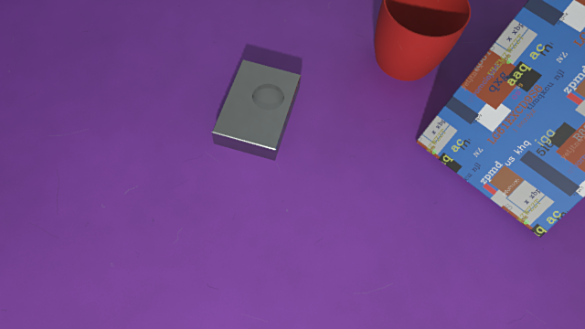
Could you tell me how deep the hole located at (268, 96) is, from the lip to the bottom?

Roughly 0.005 metres

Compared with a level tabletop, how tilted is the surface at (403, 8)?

Roughly 83 deg

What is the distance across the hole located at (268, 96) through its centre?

Roughly 0.022 metres

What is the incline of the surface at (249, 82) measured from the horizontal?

Roughly 0 deg

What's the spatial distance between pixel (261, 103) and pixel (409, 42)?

Roughly 0.107 metres

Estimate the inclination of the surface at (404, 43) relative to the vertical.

Roughly 2 deg

